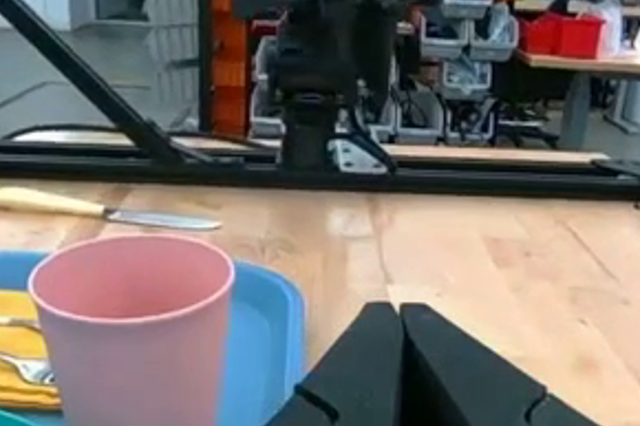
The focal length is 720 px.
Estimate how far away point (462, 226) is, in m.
0.624
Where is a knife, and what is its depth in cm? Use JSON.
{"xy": [14, 197], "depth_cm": 61.9}
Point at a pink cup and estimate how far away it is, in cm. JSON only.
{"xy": [131, 292], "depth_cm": 31.0}
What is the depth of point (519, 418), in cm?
6.7
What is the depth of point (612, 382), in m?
0.411
